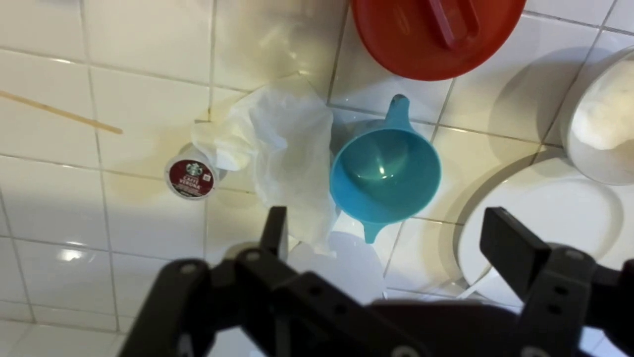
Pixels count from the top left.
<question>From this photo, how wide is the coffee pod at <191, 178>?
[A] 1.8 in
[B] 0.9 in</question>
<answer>[A] 1.8 in</answer>
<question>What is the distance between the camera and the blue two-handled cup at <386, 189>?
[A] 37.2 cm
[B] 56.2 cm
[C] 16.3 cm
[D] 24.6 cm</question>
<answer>[A] 37.2 cm</answer>
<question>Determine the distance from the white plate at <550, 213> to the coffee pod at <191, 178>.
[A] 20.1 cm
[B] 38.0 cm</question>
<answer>[B] 38.0 cm</answer>
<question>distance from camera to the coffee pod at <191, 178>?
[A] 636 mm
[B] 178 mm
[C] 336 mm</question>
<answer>[C] 336 mm</answer>
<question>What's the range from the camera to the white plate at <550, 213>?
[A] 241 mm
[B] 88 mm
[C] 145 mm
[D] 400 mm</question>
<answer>[D] 400 mm</answer>
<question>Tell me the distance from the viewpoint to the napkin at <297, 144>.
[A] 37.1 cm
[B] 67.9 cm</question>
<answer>[A] 37.1 cm</answer>
